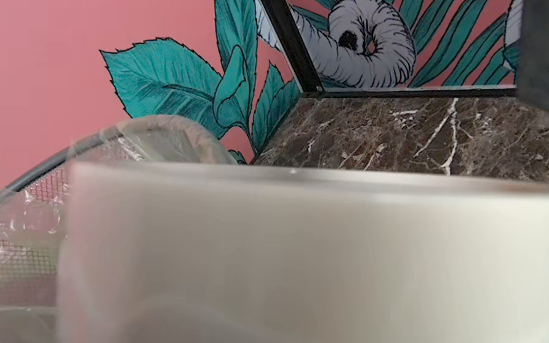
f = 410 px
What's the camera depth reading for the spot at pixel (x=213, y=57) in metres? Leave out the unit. 0.69
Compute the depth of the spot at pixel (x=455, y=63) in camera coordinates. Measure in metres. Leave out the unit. 0.64
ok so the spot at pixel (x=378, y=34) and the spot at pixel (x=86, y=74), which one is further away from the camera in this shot spot at pixel (x=378, y=34)
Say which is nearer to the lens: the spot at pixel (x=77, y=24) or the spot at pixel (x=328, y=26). spot at pixel (x=77, y=24)
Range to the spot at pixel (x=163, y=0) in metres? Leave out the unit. 0.62
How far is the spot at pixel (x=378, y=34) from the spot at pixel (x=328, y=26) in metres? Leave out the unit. 0.10
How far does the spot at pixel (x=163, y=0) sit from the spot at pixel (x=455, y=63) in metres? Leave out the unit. 0.46
